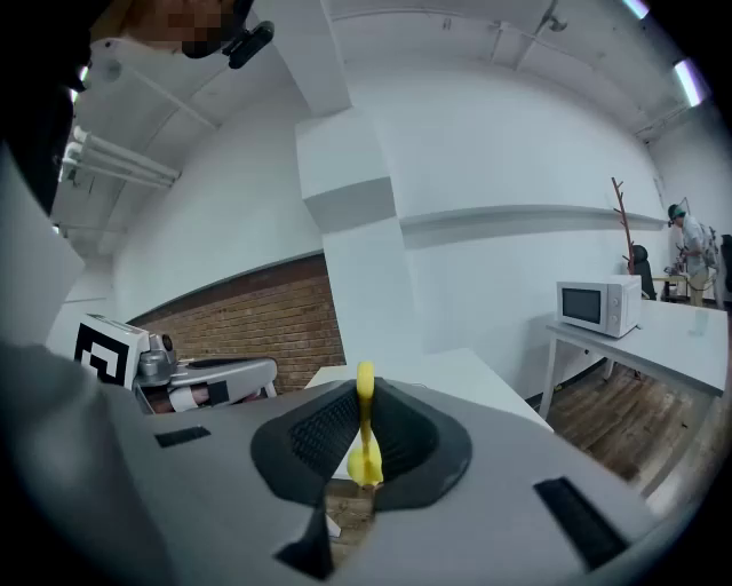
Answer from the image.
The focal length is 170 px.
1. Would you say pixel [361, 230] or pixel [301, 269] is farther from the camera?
Pixel [301, 269] is the farther one.
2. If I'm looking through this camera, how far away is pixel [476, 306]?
Depth: 884 millimeters.
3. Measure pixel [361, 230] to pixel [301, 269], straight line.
It comes to 493 millimeters.
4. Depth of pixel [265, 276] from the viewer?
That's 1099 millimeters.
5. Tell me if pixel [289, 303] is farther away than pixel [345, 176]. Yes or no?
yes
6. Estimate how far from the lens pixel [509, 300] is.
It's about 846 millimeters away.
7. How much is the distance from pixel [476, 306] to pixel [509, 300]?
Around 221 millimeters.
